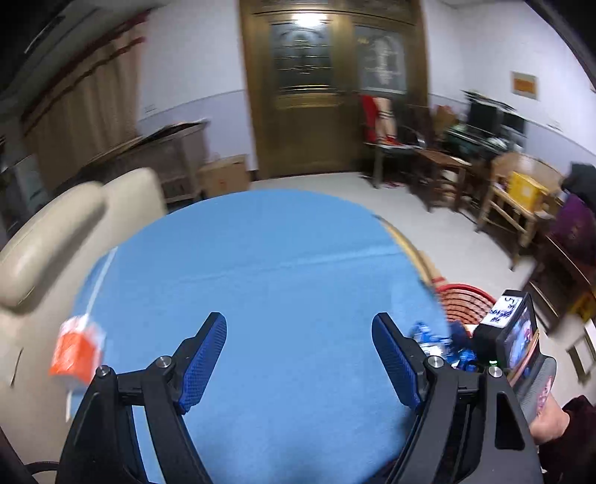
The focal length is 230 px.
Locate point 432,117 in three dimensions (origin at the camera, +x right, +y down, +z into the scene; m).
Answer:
(1.730, -1.748, 2.158)

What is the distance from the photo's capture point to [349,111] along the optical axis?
2.26 m

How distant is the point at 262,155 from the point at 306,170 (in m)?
0.57

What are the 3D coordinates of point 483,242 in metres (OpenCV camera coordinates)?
(1.565, -0.101, 1.457)

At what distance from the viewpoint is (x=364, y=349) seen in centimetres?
29.8

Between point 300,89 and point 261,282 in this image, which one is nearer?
point 261,282

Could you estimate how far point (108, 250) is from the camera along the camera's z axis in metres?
0.57

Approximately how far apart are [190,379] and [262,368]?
0.809 feet

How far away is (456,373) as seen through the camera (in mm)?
60

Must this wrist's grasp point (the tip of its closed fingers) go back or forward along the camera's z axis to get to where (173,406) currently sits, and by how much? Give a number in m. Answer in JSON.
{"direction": "back", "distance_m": 0.078}

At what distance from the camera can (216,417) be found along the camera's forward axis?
0.23m

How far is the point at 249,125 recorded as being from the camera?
2.24 metres

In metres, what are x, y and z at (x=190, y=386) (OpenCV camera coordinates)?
(-0.039, 0.048, 0.067)

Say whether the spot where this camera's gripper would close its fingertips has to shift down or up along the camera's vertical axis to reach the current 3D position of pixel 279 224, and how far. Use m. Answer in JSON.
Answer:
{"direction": "up", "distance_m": 0.113}

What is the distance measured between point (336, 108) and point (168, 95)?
77.36 inches

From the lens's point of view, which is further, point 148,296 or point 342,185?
point 342,185

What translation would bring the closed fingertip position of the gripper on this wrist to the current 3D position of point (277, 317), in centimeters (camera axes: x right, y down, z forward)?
(-3.1, 6.6, 22.7)

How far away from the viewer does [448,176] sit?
187.3cm

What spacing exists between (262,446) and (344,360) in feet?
0.53

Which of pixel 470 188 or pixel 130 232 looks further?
pixel 470 188

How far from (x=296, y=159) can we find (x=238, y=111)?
91.9cm

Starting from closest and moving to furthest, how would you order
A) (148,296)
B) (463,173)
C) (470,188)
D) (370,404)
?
(370,404) → (148,296) → (463,173) → (470,188)

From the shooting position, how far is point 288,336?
33.0cm

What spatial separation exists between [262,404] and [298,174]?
9.056 feet

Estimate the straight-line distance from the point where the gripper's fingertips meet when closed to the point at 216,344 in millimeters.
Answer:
50

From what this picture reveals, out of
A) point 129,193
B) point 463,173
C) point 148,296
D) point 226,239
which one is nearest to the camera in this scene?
point 148,296

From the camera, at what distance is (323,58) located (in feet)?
6.06
